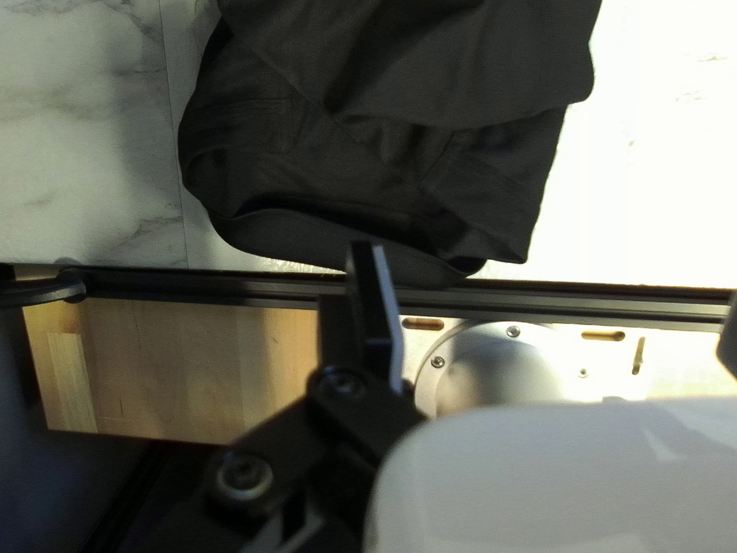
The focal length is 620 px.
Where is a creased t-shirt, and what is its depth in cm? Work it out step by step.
Location: (397, 69)
Opposite edges: (183, 116), (562, 116)
Size in pixels = 562 − 183 = 379 px
True size ≈ 21.4 cm
Distance = focal length × true size / size in pixels = 620 × 21.4 / 379 = 35.0 cm
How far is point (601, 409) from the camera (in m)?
0.08
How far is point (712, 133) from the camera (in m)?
0.35
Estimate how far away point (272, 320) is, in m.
0.46
